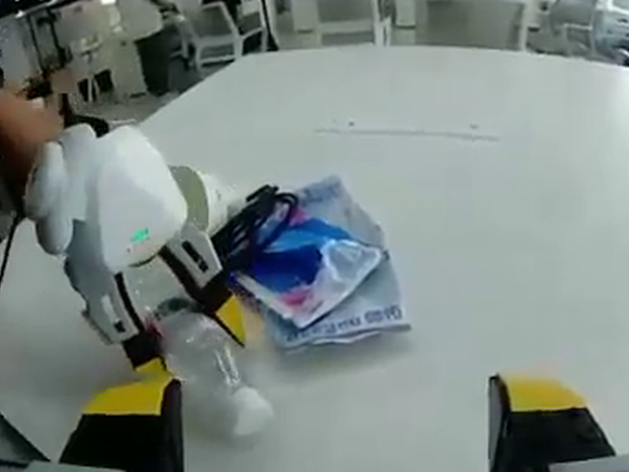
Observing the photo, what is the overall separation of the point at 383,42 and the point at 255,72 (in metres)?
1.798

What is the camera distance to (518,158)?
1.528 feet

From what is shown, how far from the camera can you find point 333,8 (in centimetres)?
229.2

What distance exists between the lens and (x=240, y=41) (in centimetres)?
274.4

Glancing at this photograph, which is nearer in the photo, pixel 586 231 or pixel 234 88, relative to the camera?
pixel 586 231

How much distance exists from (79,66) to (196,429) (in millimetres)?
5857

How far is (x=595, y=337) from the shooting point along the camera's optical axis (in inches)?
9.74

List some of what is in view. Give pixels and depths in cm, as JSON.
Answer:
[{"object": "standing person", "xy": [134, 6], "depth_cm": 269.1}, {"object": "packet", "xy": [317, 266], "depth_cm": 31.3}, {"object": "round white table", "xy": [600, 244], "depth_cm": 32.1}]

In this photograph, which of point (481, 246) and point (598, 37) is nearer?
point (481, 246)

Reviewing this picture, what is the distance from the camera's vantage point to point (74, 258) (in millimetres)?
175

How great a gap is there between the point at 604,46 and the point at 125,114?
4.261 meters

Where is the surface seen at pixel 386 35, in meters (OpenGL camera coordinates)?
(0.511, 1.442, -2.486)

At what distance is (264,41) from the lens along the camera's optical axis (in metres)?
3.380

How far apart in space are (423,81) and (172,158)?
0.522m

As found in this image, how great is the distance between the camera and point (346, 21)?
7.648 feet

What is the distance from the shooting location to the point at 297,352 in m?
0.298

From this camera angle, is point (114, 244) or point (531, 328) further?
point (531, 328)

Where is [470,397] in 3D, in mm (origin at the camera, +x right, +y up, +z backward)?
(109, -116, -241)
